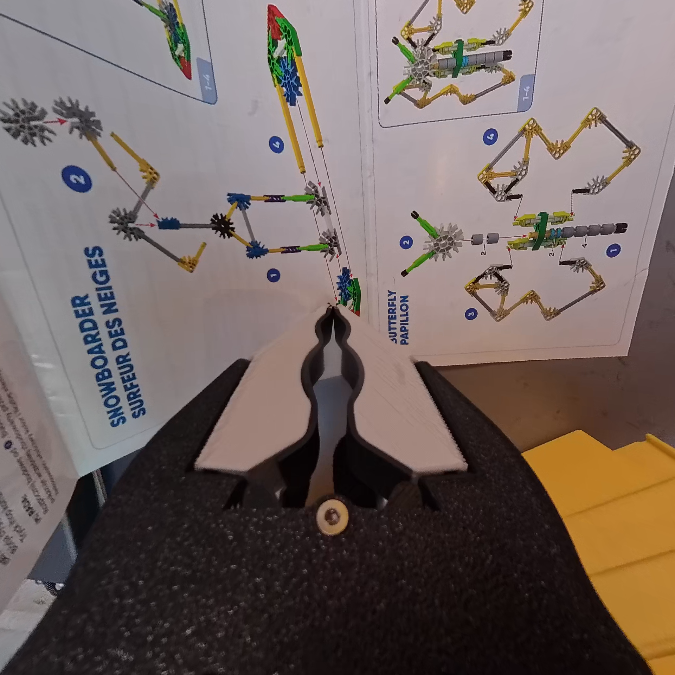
dist the spot at pixel column 498, row 447 to the instruction sheet @ column 219, row 328?
114 millimetres
Give me the depth of the instruction sheet @ column 219, row 328.
128 millimetres
Depth to the spot at pixel column 453, row 256, please.
154 millimetres
Taking depth into account, what's the distance between the spot at pixel column 551, row 79 and the spot at pixel column 453, row 256?
85 millimetres
